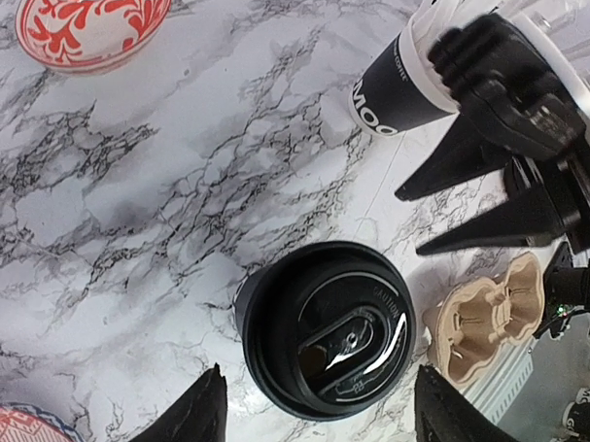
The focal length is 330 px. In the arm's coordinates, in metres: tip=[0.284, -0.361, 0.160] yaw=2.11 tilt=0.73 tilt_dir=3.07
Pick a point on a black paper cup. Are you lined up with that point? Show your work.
Black paper cup: pixel (396, 97)
Spot straight below the gripper: (288, 363)
Offset right in the image ~ 0.112 m
Offset up in the image ~ 0.164 m
Image right, in the arm's axes = (cos(yaw), sin(yaw)) = (cos(2.11), sin(2.11)) = (-0.513, 0.858)
Image up, in the arm's axes = (-sin(yaw), cos(yaw)) = (-0.858, -0.513)
Move = offset right * image right + offset up * image up = 0.112 * (-0.513, 0.858) + 0.164 * (-0.858, -0.513) = (-0.198, 0.012) m
Goal = tip + move = (0.284, -0.361) + (-0.198, 0.012) = (0.086, -0.349) m
Distance to move = sqrt((-0.198)**2 + 0.012**2) = 0.198 m
Lined up (within 0.02 m)? 0.198 >= 0.02, so no
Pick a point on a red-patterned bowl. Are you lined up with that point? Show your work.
Red-patterned bowl: pixel (83, 24)
Spot straight below the gripper: (288, 363)
Offset right in the image ~ -0.138 m
Offset up in the image ~ 0.220 m
Image right, in the arm's axes = (cos(yaw), sin(yaw)) = (cos(2.11), sin(2.11)) = (-0.513, 0.858)
Image up, in the arm's axes = (-sin(yaw), cos(yaw)) = (-0.858, -0.513)
Move = offset right * image right + offset up * image up = -0.138 * (-0.513, 0.858) + 0.220 * (-0.858, -0.513) = (-0.118, -0.231) m
Goal = tip + move = (0.284, -0.361) + (-0.118, -0.231) = (0.166, -0.592) m
Distance to move = sqrt((-0.118)**2 + (-0.231)**2) = 0.259 m
Lined up (within 0.02 m)? 0.259 >= 0.02, so no
